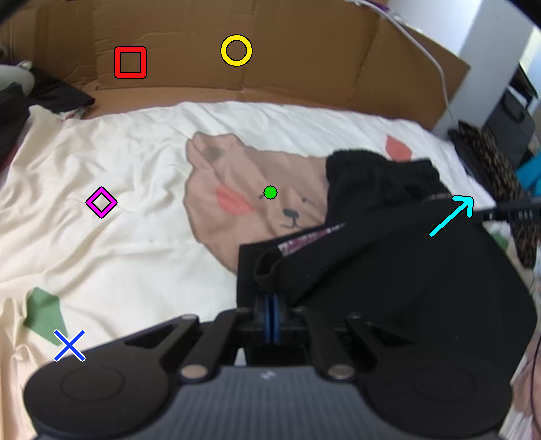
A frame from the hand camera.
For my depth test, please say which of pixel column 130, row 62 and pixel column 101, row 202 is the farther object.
Pixel column 130, row 62.

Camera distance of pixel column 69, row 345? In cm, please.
11.7 cm.

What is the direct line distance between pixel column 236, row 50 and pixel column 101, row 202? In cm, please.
33.9 cm.

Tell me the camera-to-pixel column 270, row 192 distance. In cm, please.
23.1 cm.

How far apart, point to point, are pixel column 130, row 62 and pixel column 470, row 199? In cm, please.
67.0 cm.

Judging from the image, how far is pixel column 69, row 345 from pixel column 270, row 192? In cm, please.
21.5 cm.

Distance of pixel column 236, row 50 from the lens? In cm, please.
33.4 cm.

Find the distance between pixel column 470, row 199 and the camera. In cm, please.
33.2 cm.

